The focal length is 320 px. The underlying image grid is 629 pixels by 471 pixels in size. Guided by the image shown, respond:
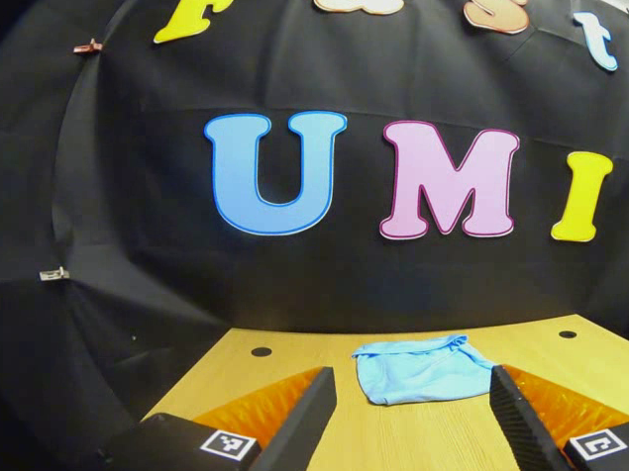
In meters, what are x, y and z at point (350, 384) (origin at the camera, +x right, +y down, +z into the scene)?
(0.051, 0.346, 0.596)

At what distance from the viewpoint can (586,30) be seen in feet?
1.718

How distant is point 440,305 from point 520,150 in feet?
1.687

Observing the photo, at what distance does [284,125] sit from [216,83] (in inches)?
9.68

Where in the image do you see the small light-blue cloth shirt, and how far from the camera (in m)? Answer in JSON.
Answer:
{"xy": [419, 370], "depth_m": 0.616}

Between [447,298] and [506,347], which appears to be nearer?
[506,347]

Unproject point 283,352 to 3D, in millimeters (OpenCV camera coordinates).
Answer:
(-96, 330, 766)

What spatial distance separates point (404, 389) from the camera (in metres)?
0.542

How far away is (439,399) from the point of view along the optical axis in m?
0.492

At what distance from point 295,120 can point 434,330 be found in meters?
0.725

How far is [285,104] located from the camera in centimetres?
70.2

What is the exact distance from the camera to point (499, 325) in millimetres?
782

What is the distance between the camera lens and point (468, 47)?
2.041 ft

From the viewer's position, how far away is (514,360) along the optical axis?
1.892ft

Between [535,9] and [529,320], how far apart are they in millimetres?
1119

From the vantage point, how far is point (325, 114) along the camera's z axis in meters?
0.694

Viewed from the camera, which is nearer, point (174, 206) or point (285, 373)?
point (285, 373)
